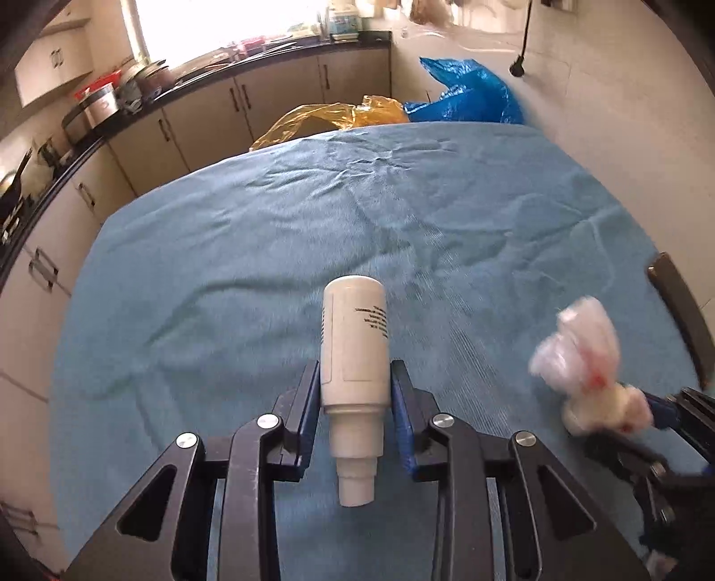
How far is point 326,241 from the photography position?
198 mm

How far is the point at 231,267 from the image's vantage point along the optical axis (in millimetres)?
190

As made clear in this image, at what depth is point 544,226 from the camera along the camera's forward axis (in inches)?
7.79

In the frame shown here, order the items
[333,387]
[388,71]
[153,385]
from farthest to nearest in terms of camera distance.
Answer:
[388,71]
[153,385]
[333,387]

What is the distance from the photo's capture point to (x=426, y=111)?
0.481 m

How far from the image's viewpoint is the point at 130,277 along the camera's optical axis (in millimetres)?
197

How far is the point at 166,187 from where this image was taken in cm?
28.4

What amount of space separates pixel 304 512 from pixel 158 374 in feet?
0.414

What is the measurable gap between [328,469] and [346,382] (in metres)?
0.054

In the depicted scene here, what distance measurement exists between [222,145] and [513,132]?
1.234m

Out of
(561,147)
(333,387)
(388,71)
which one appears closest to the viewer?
(333,387)

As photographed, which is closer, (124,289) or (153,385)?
(153,385)

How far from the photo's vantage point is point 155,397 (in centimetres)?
13.5

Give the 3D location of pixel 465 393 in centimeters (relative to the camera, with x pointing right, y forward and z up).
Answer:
(5.8, 13.1, -5.1)

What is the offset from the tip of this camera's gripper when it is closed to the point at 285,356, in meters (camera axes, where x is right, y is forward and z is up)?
(-0.039, 0.019, 0.001)

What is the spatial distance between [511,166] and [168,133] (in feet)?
4.493

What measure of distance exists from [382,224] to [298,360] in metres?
0.119

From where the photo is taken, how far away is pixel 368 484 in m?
0.088

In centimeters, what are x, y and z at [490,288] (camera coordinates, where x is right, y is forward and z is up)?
(8.9, 16.6, 0.5)

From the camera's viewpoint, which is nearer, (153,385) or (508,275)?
(153,385)

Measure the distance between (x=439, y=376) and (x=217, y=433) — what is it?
0.126 m

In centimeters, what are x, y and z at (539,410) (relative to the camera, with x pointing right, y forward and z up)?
(10.4, 11.9, -6.4)

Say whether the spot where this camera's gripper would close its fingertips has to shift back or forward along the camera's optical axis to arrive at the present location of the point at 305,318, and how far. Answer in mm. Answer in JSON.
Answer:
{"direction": "forward", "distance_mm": 32}

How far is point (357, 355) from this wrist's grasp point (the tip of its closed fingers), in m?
0.028

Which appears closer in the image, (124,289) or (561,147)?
(124,289)

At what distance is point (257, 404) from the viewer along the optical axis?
134mm

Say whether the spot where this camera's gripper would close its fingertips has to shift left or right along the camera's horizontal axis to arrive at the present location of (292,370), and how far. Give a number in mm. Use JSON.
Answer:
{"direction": "left", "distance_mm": 35}
